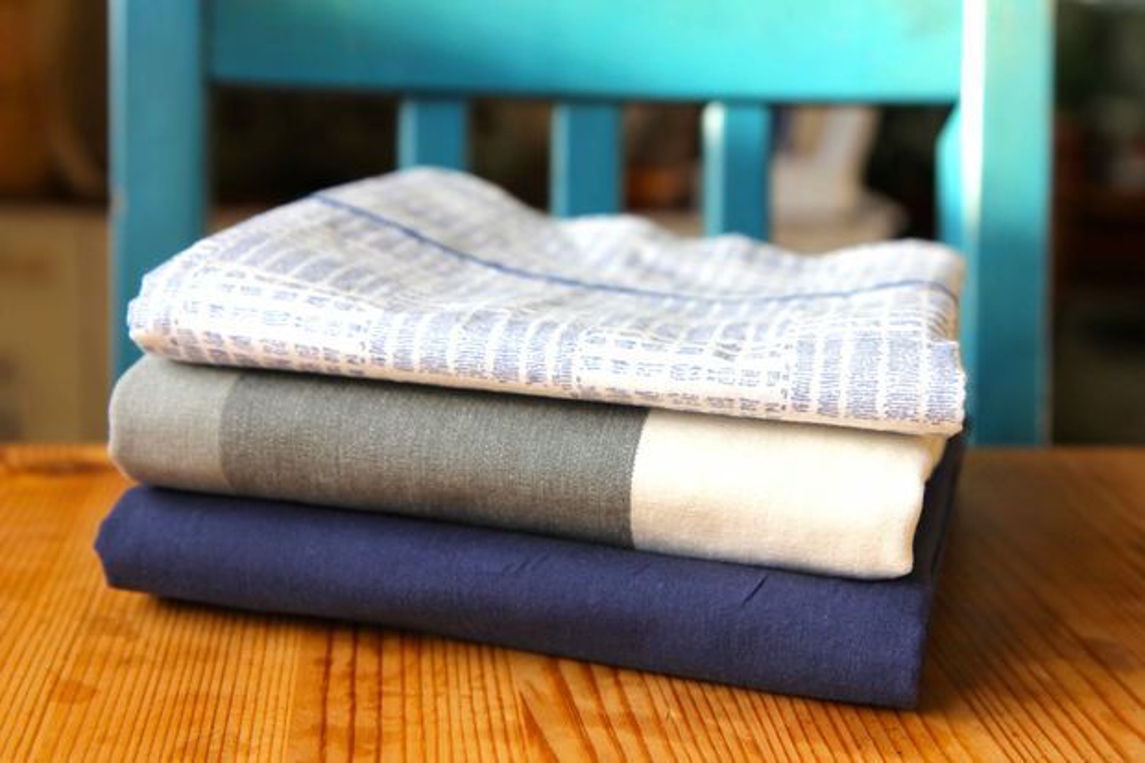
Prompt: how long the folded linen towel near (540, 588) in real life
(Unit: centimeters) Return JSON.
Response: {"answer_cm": 23.7}

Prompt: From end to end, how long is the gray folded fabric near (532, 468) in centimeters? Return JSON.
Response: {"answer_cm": 22.8}

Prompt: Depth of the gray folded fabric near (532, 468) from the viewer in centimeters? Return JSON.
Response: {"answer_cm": 68.3}

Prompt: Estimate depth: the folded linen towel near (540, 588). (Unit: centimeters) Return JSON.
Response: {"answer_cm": 68.9}

